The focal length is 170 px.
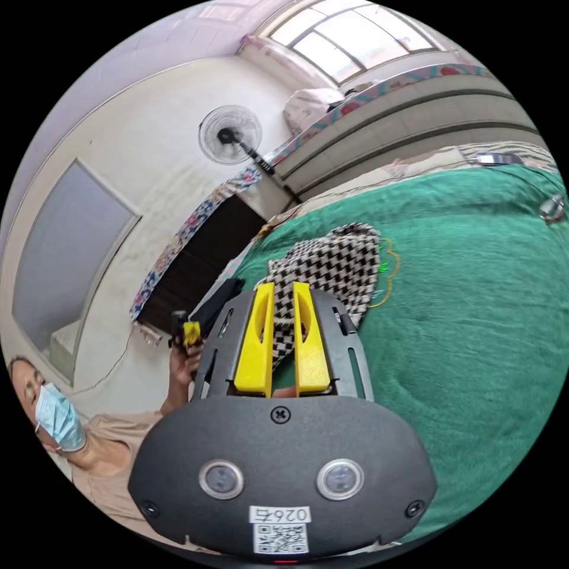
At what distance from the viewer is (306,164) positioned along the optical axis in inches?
50.29

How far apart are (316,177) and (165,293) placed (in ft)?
5.465

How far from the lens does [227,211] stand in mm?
1301

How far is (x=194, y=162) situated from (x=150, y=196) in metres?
0.521

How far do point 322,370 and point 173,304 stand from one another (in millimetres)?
1412

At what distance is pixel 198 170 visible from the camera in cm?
118.8

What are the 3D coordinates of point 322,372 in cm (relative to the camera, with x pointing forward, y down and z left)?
(6.5, 3.5, -1.6)

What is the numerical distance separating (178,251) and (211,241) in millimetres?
281

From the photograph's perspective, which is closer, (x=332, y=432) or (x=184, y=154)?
(x=332, y=432)

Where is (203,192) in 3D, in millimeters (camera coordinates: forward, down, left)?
(1235, -857, 731)

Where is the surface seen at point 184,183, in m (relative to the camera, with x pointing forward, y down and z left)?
(1.143, -0.940, 0.903)

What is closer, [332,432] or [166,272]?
[332,432]

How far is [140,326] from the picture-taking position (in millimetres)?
999

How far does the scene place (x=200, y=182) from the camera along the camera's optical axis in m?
1.209

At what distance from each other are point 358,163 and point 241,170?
108.7cm

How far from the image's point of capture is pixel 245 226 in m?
1.397

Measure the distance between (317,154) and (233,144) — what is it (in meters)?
0.691

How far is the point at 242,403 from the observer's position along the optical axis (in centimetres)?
4.7

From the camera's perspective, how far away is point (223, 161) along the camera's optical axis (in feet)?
3.420

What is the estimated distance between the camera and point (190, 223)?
3.783 feet

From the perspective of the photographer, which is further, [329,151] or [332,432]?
[329,151]
